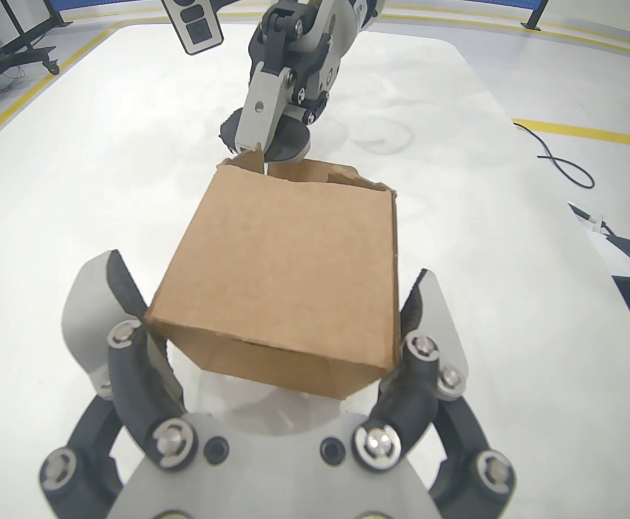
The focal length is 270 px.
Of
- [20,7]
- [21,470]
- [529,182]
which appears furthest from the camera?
[20,7]

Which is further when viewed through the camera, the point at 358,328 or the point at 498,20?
the point at 498,20

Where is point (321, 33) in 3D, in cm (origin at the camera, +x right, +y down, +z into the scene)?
(0.4, -13.2, 15.5)

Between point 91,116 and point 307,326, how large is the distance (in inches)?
14.39

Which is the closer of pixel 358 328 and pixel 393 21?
pixel 358 328

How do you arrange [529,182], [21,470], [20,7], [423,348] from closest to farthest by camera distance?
1. [423,348]
2. [21,470]
3. [529,182]
4. [20,7]

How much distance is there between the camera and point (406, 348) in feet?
0.28

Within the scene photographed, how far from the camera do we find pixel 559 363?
0.18 m

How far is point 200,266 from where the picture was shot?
0.10 meters

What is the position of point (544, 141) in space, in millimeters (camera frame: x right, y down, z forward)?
(1126, -577, 1405)

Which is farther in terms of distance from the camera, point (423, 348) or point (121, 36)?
point (121, 36)

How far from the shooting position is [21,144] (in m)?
0.24

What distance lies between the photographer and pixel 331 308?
0.302 feet

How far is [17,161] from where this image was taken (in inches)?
8.80

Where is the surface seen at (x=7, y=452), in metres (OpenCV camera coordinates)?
(-0.160, 0.102, 0.109)

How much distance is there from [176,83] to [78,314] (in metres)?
0.37

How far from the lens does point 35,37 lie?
1969mm

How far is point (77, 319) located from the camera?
0.236ft

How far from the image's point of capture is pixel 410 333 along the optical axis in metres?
0.09

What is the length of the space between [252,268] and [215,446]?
0.06 m

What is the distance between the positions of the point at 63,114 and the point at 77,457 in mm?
393

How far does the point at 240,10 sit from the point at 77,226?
311.7cm

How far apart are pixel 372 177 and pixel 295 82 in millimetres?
119
